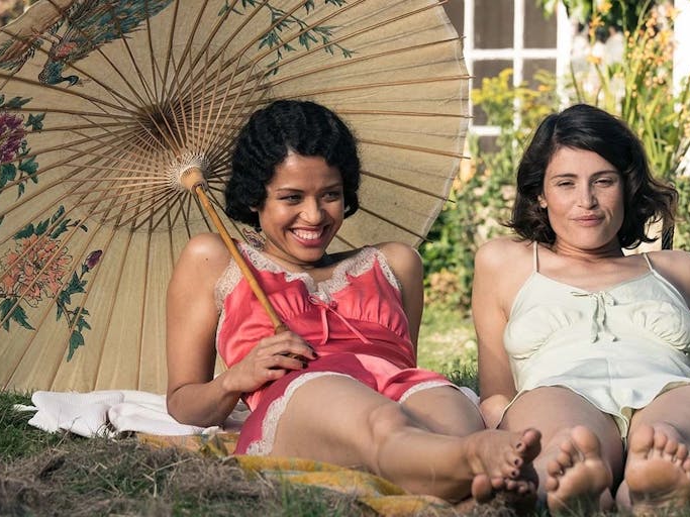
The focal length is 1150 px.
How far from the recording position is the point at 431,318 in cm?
720

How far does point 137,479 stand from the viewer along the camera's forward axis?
9.60 ft

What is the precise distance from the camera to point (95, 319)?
3.82m

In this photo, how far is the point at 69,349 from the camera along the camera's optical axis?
149 inches

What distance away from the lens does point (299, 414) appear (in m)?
2.95

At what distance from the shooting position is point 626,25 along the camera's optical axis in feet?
24.2

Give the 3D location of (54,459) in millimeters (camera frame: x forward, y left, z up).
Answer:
(3024, 763, -529)

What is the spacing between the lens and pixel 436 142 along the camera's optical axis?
393 centimetres

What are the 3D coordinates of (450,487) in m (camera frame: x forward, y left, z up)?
(2.54, -0.23, -0.50)

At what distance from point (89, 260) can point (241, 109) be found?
698 millimetres

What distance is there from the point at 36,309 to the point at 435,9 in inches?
63.5

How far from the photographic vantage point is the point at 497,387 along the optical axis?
3.52m

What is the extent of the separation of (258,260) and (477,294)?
692 millimetres

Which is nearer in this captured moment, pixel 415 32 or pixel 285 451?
pixel 285 451

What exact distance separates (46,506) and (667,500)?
1.44m

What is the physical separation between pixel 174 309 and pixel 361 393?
2.82 ft

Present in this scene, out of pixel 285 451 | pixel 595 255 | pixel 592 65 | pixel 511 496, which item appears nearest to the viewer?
pixel 511 496

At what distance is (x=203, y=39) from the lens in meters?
3.57

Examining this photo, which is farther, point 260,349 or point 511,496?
point 260,349

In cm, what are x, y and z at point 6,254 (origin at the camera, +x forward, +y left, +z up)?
(360, 106, 1)

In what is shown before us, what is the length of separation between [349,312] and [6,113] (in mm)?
1159

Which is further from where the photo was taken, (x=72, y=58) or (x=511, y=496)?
(x=72, y=58)

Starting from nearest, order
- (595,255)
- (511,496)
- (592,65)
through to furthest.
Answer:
(511,496) → (595,255) → (592,65)
